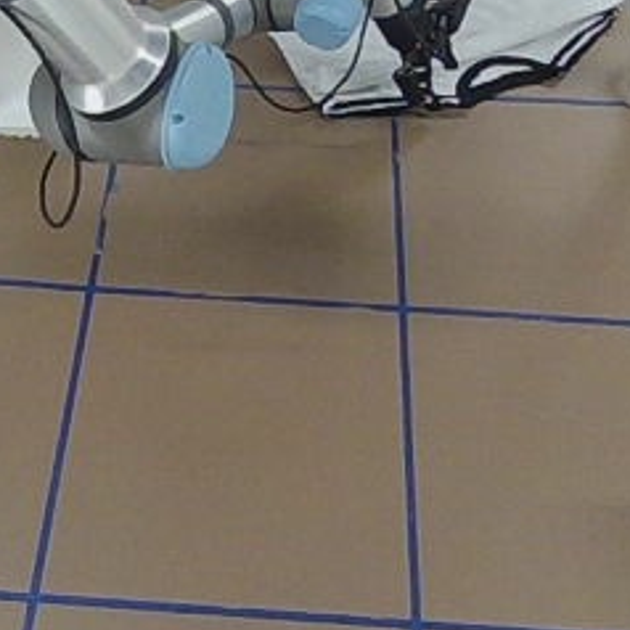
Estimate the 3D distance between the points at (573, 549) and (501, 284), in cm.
35.9
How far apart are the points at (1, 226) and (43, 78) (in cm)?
38.9
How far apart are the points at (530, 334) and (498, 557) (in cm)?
30.4
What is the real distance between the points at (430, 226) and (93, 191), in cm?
46.1
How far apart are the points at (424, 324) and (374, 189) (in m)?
0.232
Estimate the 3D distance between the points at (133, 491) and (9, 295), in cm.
32.1
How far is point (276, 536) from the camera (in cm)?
106.2
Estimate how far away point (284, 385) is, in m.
1.172
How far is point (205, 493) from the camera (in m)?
1.090
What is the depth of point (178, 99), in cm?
86.4
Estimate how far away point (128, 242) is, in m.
1.298
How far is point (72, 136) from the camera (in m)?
0.942
